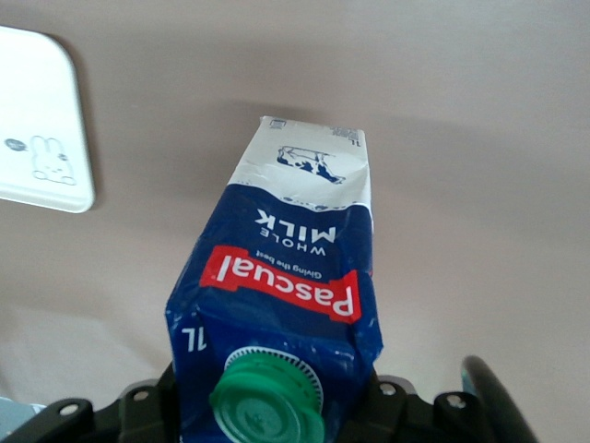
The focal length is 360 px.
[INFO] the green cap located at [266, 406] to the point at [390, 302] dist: 42.3 centimeters
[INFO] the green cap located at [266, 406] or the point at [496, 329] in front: The green cap located at [266, 406]
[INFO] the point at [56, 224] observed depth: 52.0 centimeters
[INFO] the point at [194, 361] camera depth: 11.3 centimeters
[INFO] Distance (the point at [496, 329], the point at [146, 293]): 52.6 centimeters
